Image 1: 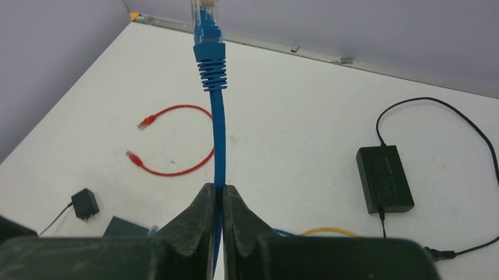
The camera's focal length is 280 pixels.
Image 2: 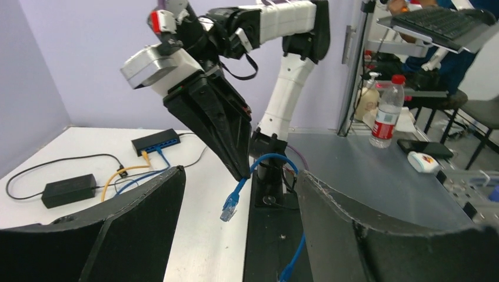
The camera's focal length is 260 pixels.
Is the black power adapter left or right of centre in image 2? left
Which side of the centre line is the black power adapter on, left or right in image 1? right
